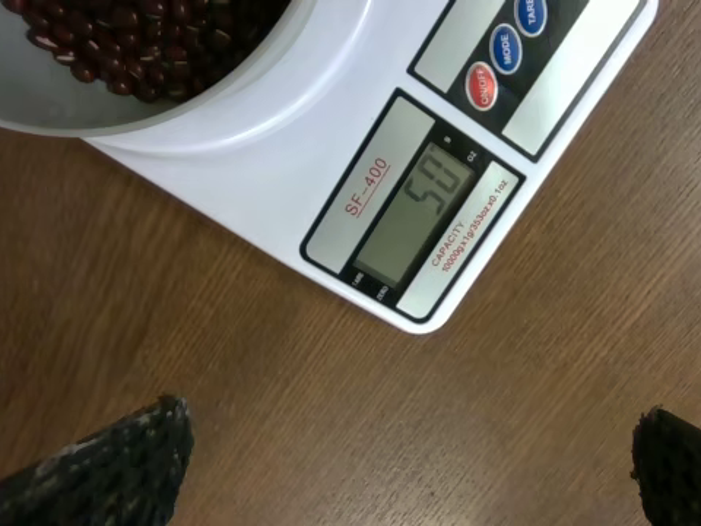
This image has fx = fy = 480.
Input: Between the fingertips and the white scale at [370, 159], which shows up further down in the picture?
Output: The fingertips.
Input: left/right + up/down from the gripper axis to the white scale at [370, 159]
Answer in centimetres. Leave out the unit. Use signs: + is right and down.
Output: [-1.7, -3.2]
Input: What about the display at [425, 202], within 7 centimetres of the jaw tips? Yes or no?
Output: No.
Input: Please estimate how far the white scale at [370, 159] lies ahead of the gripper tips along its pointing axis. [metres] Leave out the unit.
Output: 0.093
